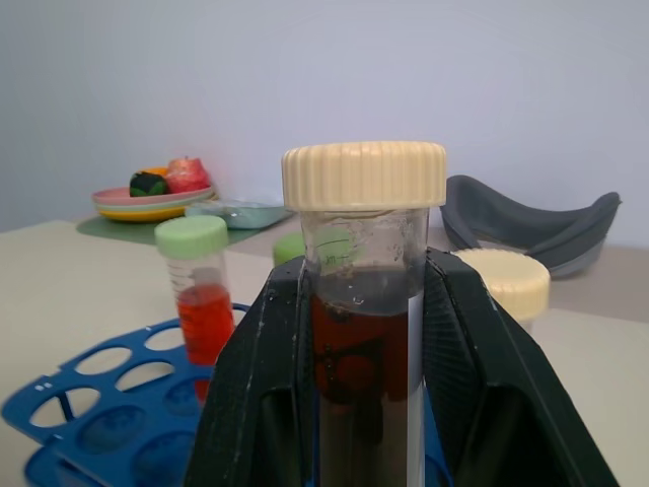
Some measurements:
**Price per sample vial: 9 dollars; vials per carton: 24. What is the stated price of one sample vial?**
The stated price of one sample vial is 9 dollars.

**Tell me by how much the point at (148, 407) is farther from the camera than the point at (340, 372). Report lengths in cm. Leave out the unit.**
10.1

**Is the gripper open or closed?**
Closed around a tube

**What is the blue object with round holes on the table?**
A tube rack

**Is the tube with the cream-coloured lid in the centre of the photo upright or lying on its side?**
The tube is upright.

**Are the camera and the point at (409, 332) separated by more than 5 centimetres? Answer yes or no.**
Yes

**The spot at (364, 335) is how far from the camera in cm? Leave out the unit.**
7.7

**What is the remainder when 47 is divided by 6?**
The remainder when 47 is divided by 6 is 5.

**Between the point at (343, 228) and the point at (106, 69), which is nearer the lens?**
point at (343, 228)

